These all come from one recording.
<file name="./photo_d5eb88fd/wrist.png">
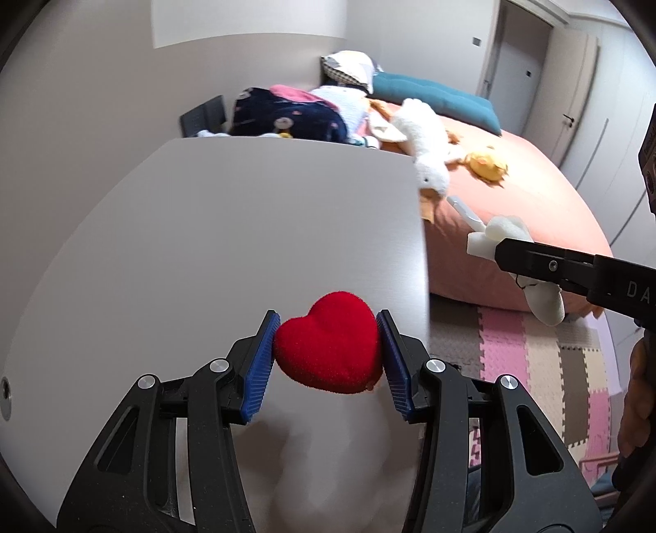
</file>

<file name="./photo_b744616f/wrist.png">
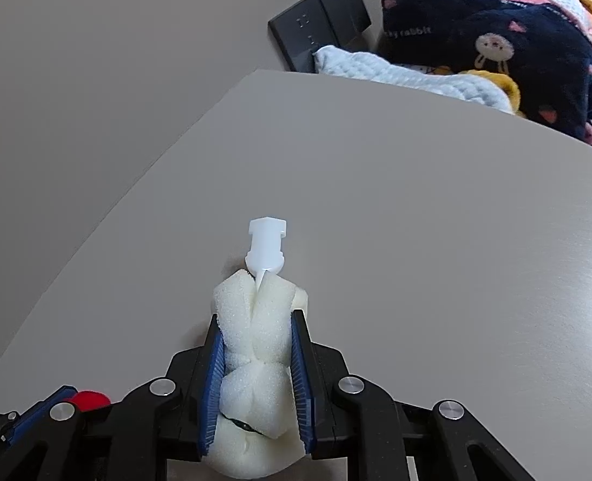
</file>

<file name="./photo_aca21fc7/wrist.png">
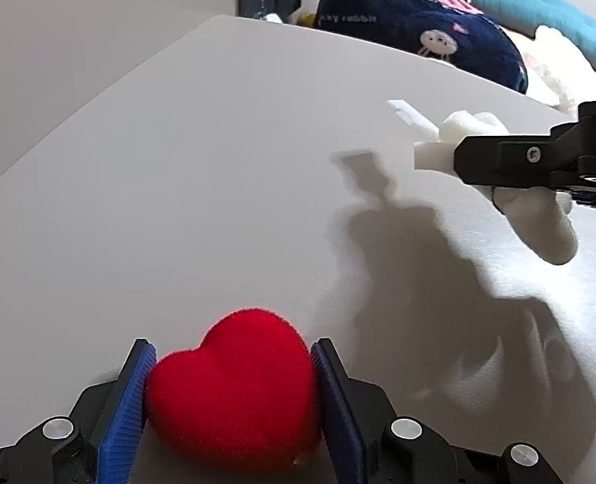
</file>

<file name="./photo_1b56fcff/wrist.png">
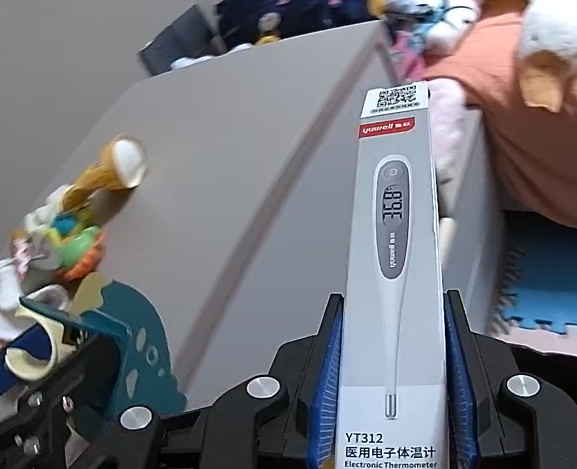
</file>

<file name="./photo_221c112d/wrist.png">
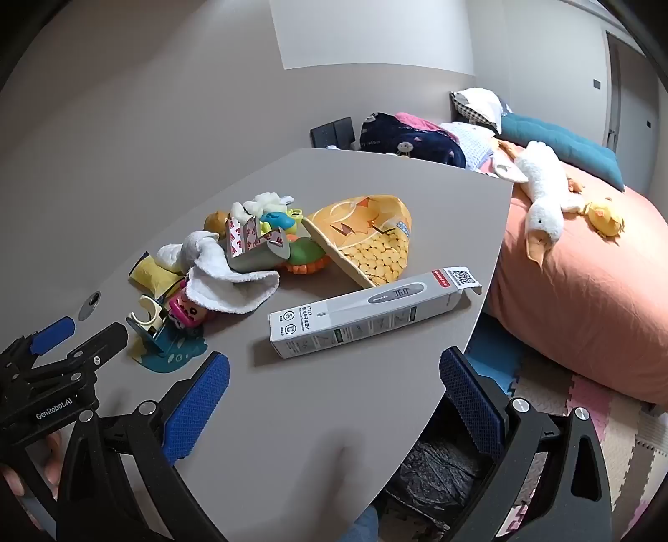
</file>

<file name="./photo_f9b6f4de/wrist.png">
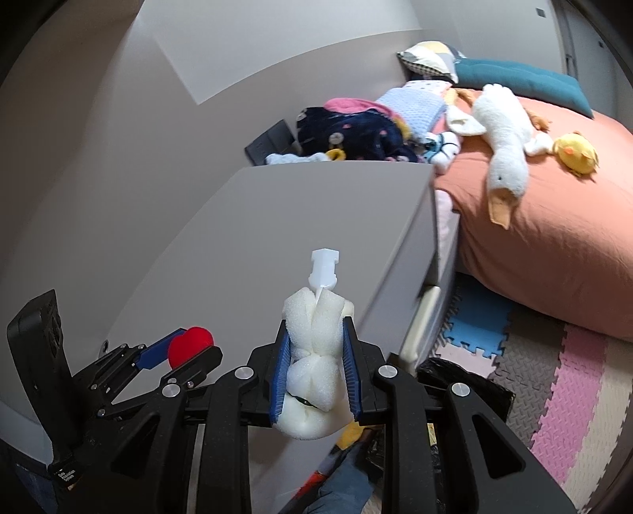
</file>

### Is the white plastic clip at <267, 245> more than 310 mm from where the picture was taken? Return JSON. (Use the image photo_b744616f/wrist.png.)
{"result": false}

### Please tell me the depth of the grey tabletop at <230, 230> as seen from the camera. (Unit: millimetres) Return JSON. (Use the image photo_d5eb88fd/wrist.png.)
{"result_mm": 250}

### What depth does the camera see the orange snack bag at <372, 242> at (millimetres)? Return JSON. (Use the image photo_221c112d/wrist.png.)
{"result_mm": 222}

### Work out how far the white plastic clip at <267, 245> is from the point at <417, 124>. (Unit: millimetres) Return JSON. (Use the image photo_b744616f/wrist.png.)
{"result_mm": 129}

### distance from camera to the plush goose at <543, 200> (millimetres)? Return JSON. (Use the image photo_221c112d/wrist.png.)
{"result_mm": 618}

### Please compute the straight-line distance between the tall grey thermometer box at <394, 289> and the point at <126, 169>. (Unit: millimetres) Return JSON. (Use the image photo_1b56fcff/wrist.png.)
{"result_mm": 347}

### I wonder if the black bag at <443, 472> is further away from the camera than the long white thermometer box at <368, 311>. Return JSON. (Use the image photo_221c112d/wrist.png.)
{"result": true}

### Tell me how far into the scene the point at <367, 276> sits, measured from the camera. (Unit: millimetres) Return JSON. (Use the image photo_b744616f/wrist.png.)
{"result_mm": 155}

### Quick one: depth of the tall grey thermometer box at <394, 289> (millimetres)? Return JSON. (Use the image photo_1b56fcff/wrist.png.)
{"result_mm": 107}

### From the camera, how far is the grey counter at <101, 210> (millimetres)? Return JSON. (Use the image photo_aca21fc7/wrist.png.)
{"result_mm": 165}

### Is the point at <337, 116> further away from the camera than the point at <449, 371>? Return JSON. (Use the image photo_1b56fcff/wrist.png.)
{"result": true}

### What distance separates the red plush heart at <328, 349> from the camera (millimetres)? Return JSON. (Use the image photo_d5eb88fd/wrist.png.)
{"result_mm": 93}

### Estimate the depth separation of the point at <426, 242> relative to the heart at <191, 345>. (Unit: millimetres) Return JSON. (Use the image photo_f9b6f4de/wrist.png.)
{"result_mm": 196}

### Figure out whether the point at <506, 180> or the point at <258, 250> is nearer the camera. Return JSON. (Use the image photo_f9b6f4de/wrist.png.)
{"result": "point at <258, 250>"}

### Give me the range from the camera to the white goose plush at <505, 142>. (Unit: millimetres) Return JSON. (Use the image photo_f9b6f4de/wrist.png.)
{"result_mm": 536}

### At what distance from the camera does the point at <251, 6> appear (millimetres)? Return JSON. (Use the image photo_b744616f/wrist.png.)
{"result_mm": 281}

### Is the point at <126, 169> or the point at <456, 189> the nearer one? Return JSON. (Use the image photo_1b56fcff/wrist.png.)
{"result": "point at <126, 169>"}

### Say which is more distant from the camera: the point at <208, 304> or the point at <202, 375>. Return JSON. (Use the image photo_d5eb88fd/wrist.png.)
{"result": "point at <208, 304>"}

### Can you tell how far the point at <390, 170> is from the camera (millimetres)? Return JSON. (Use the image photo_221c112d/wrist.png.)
{"result_mm": 399}

